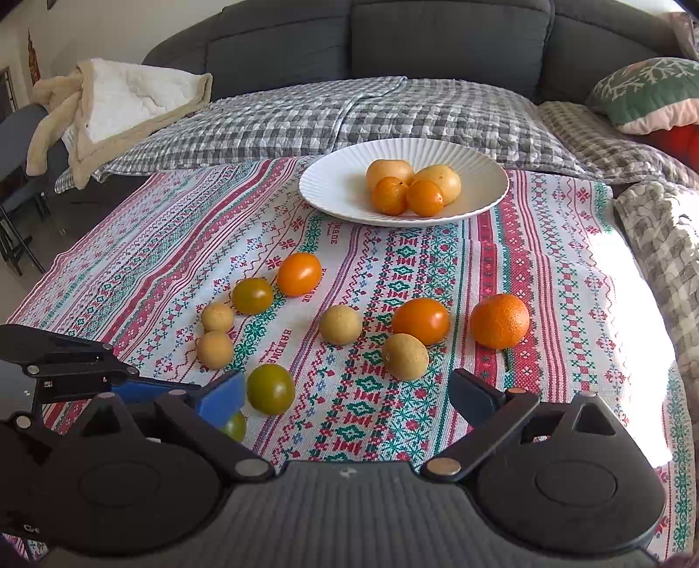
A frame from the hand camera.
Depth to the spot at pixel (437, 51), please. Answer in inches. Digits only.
26.1
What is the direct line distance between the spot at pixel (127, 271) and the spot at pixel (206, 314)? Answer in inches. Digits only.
7.5
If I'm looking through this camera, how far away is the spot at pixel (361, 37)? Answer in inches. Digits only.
29.3
